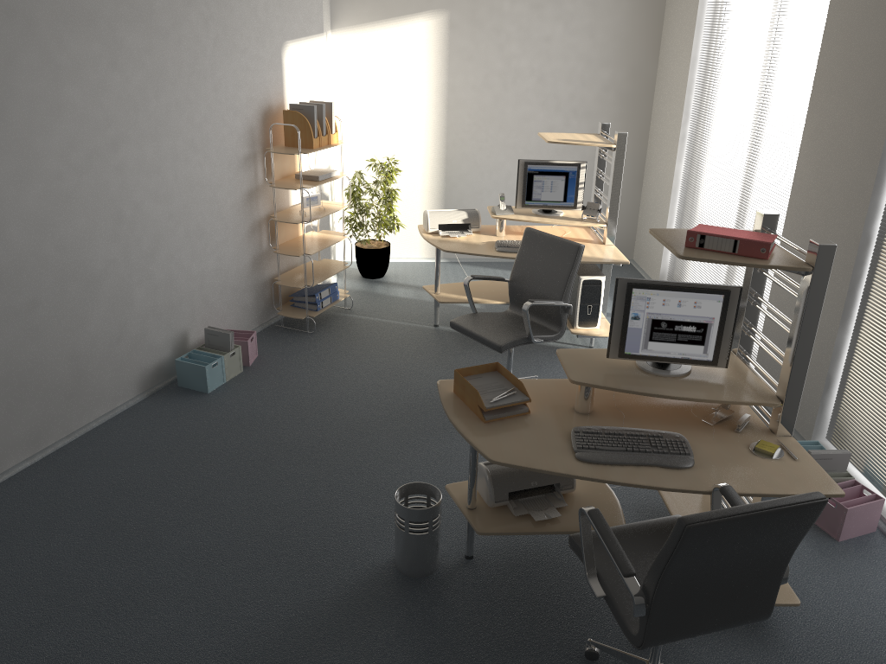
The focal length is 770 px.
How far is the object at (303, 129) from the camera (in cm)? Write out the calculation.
Edge pixels: (284, 137), (320, 137)
Actual size ≈ 26.8 cm
Size in the image = 320 - 284 = 36 px
Depth = focal length × actual size / size in the image = 770 × 26.8 / 36 = 573.2 cm
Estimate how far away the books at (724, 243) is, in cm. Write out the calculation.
Edge pixels: (686, 233), (774, 247)
Actual size ≈ 36.5 cm
Size in the image = √((774 - 686)² + (247 - 233)²) = 89 px
Depth = focal length × actual size / size in the image = 770 × 36.5 / 89 = 315.8 cm
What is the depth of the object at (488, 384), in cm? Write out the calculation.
Edge pixels: (455, 393), (520, 381)
Actual size ≈ 29.1 cm
Size in the image = √((520 - 455)² + (393 - 381)²) = 66 px
Depth = focal length × actual size / size in the image = 770 × 29.1 / 66 = 339.5 cm
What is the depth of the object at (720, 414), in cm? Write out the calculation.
Edge pixels: (702, 421), (730, 407)
Actual size ≈ 13.4 cm
Size in the image = √((730 - 702)² + (421 - 407)²) = 31 px
Depth = focal length × actual size / size in the image = 770 × 13.4 / 31 = 332.8 cm
